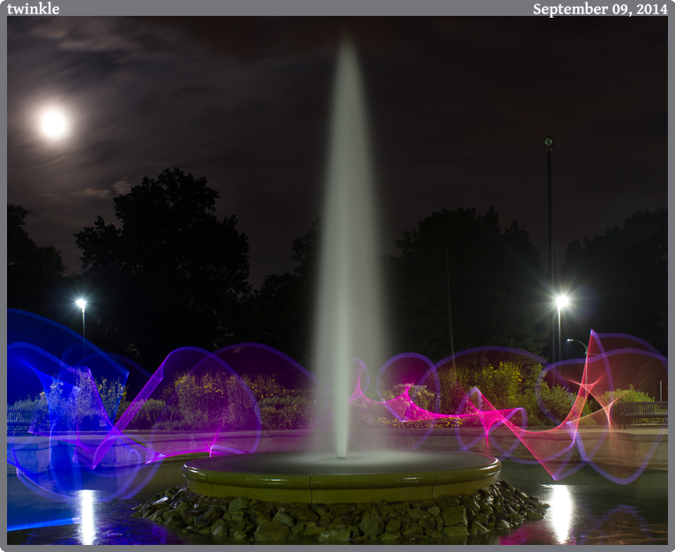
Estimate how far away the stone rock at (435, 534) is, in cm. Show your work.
Edge pixels: (425, 533), (443, 534)
Physical span: about 24.2 cm
Span in pixels = sqrt((443 - 425)^2 + (534 - 533)^2) = 18 px
Focal length: about 640 px
Depth = focal length * physical span / span in pixels = 640 * 24.2 / 18 = 860.4 cm
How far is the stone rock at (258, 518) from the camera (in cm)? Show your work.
Edge pixels: (251, 520), (269, 513)
Physical span: about 27.8 cm
Span in pixels = sqrt((269 - 251)^2 + (520 - 513)^2) = 19 px
Depth = focal length * physical span / span in pixels = 640 * 27.8 / 19 = 936.4 cm
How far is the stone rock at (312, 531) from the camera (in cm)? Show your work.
Edge pixels: (304, 529), (324, 529)
Physical span: about 25.5 cm
Span in pixels = 324 - 304 = 20 px
Depth = focal length * physical span / span in pixels = 640 * 25.5 / 20 = 816.0 cm
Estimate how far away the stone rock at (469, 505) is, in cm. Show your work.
Edge pixels: (461, 496), (479, 511)
Physical span: about 34.3 cm
Span in pixels = sqrt((479 - 461)^2 + (511 - 496)^2) = 23 px
Depth = focal length * physical span / span in pixels = 640 * 34.3 / 23 = 954.4 cm
